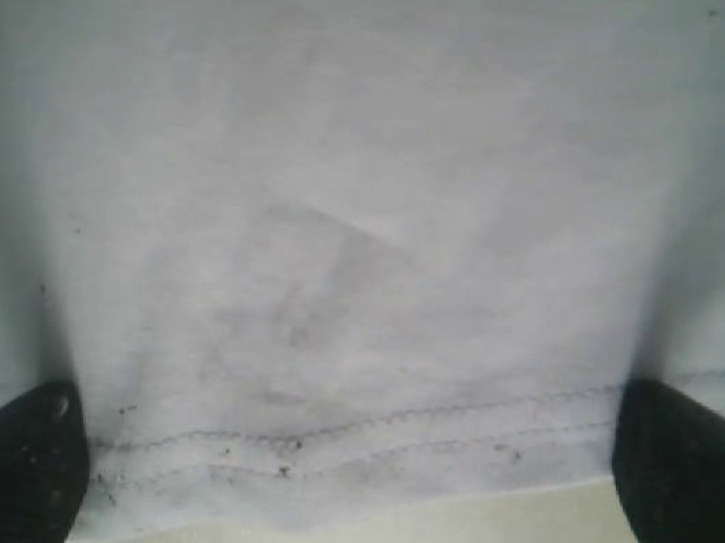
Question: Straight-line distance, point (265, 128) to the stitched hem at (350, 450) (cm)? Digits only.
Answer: 6.0

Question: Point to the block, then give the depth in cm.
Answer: Not in view

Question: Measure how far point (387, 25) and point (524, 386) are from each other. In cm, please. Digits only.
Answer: 6.5

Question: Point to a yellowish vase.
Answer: No yellowish vase visible

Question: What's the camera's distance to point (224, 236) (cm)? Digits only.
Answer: 10.8

